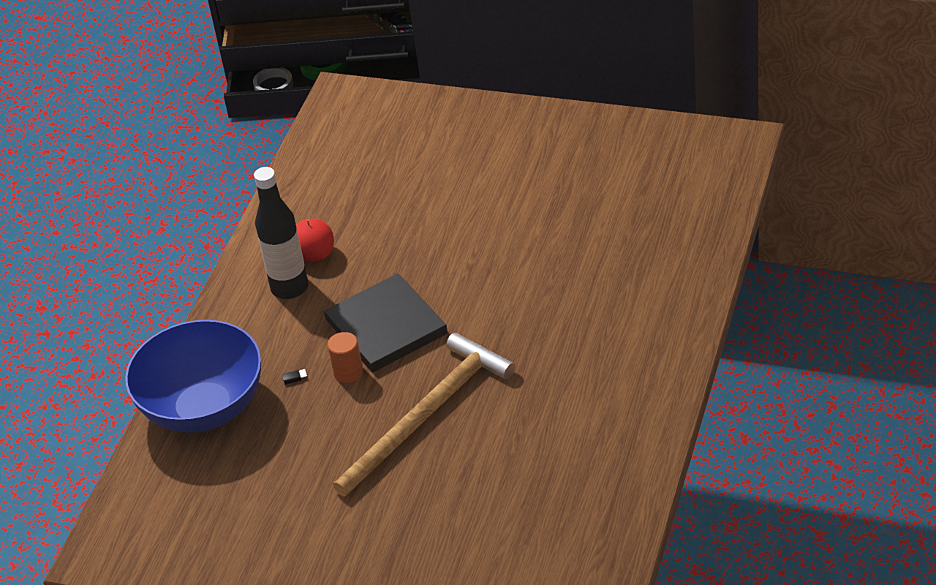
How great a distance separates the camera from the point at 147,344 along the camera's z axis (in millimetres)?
3004

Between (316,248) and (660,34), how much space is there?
808 millimetres

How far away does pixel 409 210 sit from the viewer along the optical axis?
3267 mm

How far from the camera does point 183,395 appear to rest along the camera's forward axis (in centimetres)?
301.9

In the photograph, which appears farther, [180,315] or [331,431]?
[180,315]

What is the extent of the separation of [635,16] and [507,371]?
2.892ft

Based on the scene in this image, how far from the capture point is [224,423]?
115.39 inches

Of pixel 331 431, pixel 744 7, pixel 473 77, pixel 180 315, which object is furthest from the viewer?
pixel 180 315

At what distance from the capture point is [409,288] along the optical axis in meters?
3.110

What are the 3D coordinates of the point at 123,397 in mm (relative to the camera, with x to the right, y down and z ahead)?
(-711, 216, 4206)

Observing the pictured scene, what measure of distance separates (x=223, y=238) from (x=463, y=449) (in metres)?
1.752

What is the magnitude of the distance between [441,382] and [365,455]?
6.67 inches

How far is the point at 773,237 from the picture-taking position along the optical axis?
166.96 inches

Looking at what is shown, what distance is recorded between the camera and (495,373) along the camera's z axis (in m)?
2.978

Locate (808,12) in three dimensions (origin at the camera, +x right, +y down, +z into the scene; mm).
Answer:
(636, -524, 3815)

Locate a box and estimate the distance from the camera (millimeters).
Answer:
(387, 322), 3063 millimeters

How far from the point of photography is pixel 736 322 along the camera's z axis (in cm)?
418.3

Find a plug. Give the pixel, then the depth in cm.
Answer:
(294, 376), 301.5 cm

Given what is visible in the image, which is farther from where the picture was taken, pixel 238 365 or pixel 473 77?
pixel 473 77
